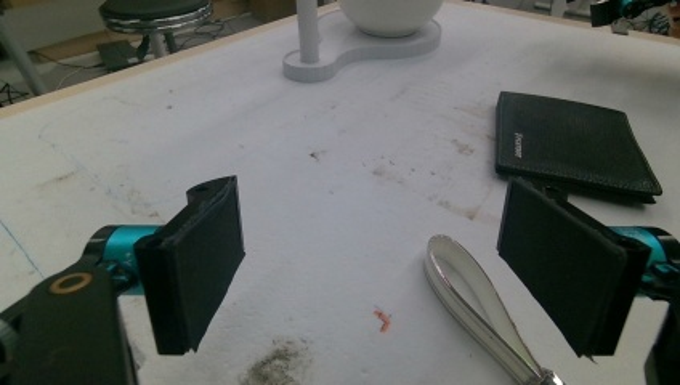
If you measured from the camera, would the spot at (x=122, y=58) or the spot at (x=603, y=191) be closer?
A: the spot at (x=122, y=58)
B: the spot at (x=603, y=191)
B
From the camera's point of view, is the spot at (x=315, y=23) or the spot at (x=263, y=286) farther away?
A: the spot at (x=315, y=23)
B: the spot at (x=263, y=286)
A
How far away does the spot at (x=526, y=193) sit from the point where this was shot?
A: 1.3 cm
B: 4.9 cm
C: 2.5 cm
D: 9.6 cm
D
